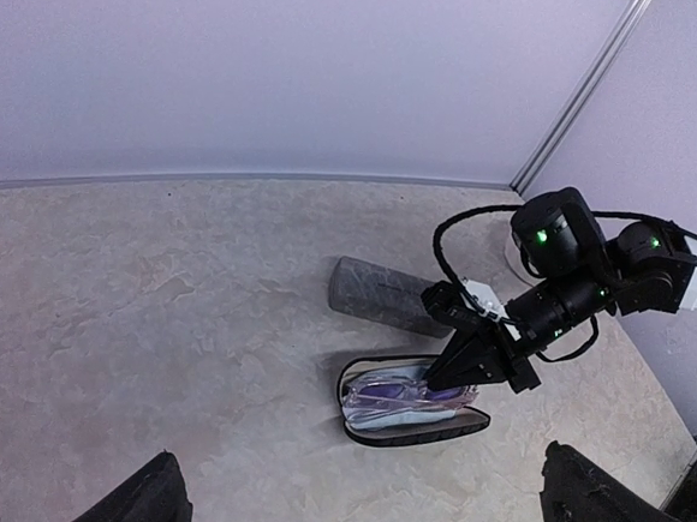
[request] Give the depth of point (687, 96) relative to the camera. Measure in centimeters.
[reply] 60.8 centimeters.
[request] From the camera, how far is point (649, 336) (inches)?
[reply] 28.8 inches.
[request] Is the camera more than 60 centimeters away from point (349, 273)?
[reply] No.
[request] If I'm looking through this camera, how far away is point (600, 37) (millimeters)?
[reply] 706 millimeters.
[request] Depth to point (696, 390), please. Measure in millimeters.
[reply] 628 millimeters.
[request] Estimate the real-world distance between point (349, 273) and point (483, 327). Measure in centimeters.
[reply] 19.4 centimeters.
